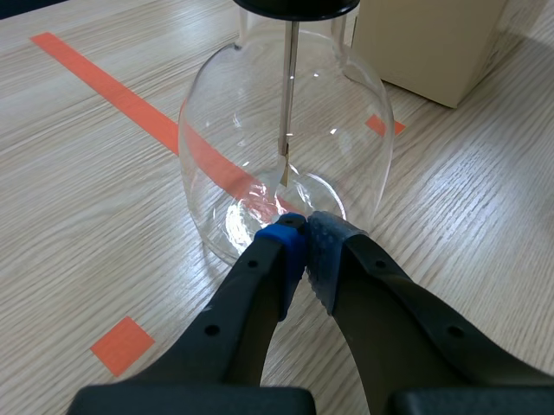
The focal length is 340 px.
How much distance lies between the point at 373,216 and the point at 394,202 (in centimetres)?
1.8

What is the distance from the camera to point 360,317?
93 mm

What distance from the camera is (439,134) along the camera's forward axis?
0.241 metres

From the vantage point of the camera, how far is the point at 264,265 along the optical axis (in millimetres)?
89

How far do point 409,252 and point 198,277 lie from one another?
0.363 ft

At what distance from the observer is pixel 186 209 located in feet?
0.646

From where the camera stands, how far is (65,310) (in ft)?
0.524

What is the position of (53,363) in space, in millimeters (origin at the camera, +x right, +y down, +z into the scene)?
(-98, 65, 145)

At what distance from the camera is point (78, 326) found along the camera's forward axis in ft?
0.509

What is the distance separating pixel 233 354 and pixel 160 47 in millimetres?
328

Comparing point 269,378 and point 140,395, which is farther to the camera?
point 269,378

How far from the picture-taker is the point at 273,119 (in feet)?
0.370

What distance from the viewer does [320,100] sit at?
0.111 m

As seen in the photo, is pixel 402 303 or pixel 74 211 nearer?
pixel 402 303

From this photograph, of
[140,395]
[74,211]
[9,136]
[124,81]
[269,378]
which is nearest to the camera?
[140,395]

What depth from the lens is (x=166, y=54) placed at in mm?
306

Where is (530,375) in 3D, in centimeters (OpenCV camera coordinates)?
(4.1, 2.7, 5.6)

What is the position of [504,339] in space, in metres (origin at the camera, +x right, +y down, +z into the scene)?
(0.102, 0.057, 0.153)

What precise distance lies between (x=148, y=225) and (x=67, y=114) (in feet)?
0.436

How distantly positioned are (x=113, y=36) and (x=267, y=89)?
0.302m

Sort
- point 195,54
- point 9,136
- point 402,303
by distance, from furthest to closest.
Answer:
point 195,54, point 9,136, point 402,303

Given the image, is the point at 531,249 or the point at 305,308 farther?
the point at 531,249

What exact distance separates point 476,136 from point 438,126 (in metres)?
0.027
